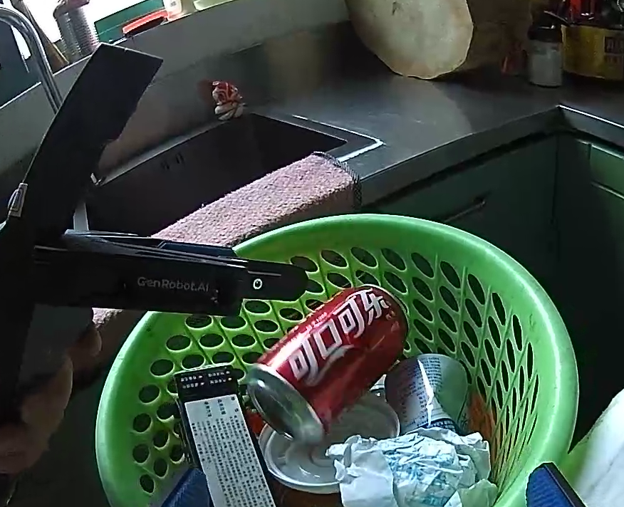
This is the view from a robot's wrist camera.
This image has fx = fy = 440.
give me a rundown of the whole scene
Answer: A kitchen with a metal counter and a sink, with a pinkish cloth draped over the front edge. In front of it is a green plastic basket holding a red soda can, a white round lid-like item, crumpled white paper and other discarded-looking packaging. A black device marked GenRobot.AI reaches in from the left, with a hand partly visible behind it.
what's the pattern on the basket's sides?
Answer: The sides have rows of oval holes all the way around.
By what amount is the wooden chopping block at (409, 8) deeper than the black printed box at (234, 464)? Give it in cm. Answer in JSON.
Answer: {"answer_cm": 43}
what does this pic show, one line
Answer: A black gripper-like device held over a green basket of empty-looking packaging and a red drink can, next to a kitchen sink.
